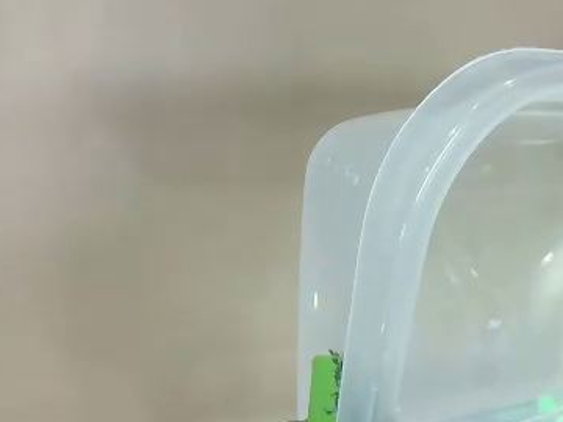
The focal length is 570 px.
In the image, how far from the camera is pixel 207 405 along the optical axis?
15.02 inches

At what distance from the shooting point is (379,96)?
1.216 feet

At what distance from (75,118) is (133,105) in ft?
0.12

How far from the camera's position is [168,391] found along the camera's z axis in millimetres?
372

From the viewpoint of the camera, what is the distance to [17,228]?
1.060ft

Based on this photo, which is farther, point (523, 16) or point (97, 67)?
point (523, 16)

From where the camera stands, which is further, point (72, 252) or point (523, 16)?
point (523, 16)

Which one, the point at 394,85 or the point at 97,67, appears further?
the point at 394,85

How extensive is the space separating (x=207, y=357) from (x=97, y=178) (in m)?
0.14

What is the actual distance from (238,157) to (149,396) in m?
0.17

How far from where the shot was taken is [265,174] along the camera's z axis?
0.36 metres

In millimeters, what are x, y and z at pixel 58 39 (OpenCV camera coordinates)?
(-132, -102, 308)

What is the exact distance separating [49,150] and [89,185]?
0.108 feet

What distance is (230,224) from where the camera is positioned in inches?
14.20

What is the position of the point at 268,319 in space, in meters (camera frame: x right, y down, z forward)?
(-0.009, 0.074, 0.382)

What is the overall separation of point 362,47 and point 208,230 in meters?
0.15

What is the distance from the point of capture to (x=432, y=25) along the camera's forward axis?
37.0 centimetres

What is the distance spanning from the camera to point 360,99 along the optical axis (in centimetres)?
36.7

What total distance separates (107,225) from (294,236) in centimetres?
12.2

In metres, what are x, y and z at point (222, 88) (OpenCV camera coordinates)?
(-0.036, -0.075, 0.341)

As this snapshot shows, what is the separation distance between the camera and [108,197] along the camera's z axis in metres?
0.34
